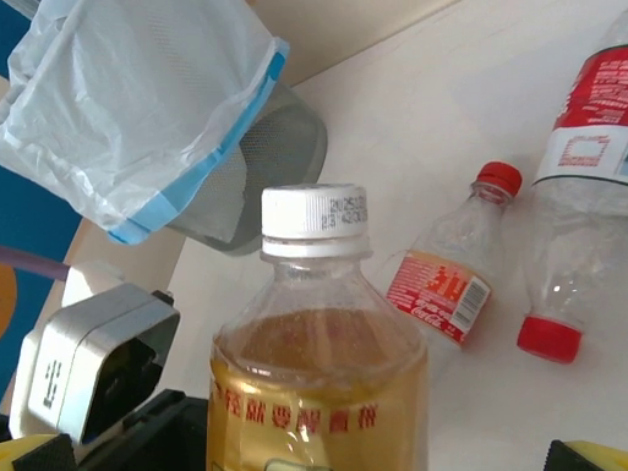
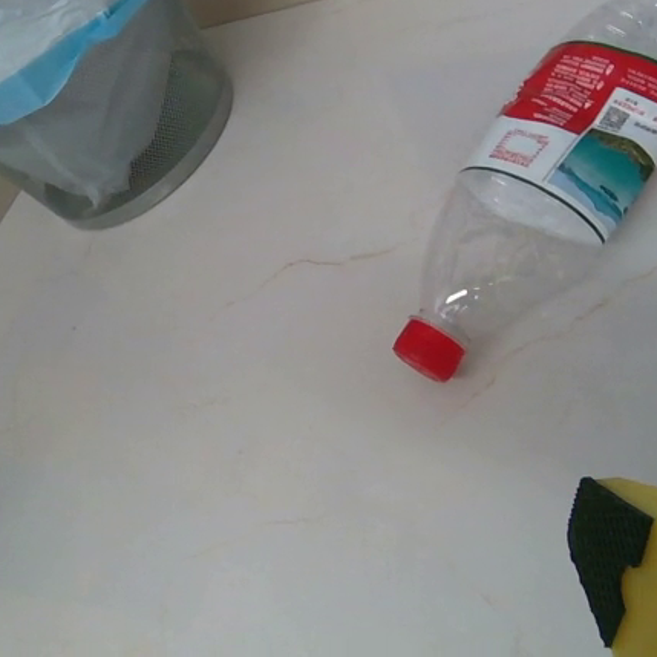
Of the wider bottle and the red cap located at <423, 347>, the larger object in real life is the wider bottle.
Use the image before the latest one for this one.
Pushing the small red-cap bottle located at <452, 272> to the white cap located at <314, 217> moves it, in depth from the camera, closer
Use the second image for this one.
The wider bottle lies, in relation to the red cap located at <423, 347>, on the right side of it in the image.
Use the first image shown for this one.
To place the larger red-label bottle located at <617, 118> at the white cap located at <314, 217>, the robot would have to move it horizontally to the left in the image.
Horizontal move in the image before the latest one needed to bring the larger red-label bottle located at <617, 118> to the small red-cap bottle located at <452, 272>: left.
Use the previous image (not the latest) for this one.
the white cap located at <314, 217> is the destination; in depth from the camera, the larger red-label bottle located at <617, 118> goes closer
